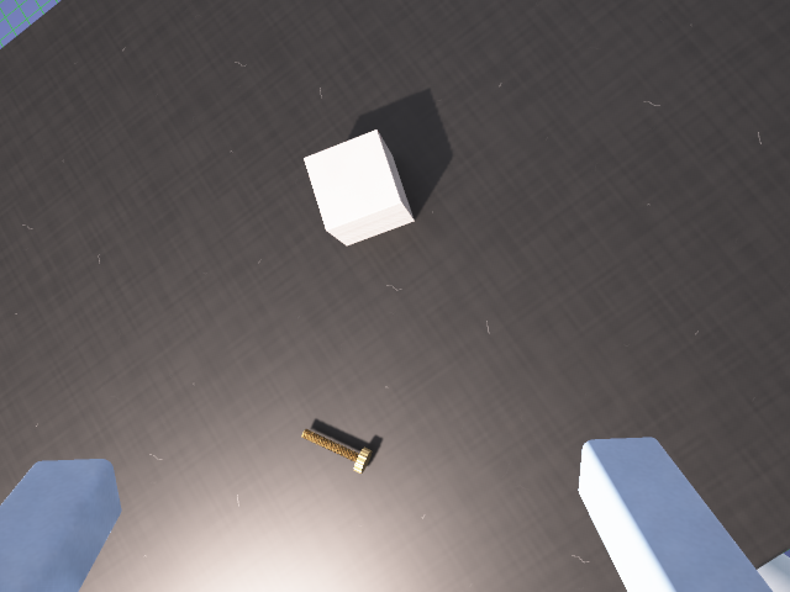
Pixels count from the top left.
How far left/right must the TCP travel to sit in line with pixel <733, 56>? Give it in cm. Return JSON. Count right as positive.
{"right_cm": 21.2}

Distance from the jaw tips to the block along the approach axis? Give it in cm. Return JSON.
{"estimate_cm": 26.8}

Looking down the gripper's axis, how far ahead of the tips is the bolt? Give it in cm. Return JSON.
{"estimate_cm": 23.7}

